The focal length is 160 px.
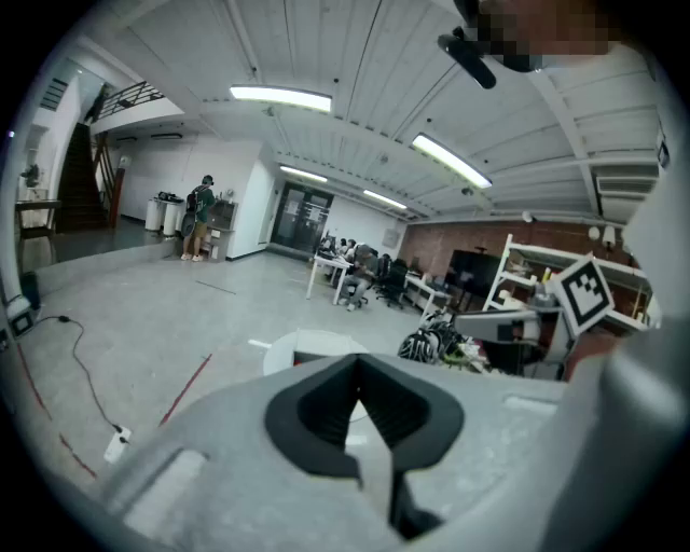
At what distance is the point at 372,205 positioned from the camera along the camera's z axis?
5.247m

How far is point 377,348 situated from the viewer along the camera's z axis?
80.95 inches

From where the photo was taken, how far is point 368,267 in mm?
3027

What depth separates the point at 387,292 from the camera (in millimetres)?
4691

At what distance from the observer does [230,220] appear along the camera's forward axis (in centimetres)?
305.8

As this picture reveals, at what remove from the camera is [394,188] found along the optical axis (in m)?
4.118

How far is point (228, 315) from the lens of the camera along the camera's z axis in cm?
165.8

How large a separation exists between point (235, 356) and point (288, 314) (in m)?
1.049

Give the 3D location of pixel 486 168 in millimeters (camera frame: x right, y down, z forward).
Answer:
(2122, -1633, 1824)

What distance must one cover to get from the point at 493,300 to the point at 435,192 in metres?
2.775

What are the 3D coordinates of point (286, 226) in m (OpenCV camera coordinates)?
(-2.288, -1.649, 5.448)

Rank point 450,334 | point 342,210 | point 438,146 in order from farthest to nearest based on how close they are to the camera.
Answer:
point 342,210, point 450,334, point 438,146

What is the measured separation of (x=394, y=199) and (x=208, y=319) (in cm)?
464.0

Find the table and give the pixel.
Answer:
(290, 346)

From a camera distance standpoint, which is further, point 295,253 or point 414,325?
point 295,253

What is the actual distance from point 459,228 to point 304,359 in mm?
4484

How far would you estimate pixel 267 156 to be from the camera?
130.27 inches

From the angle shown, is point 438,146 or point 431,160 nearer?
point 438,146
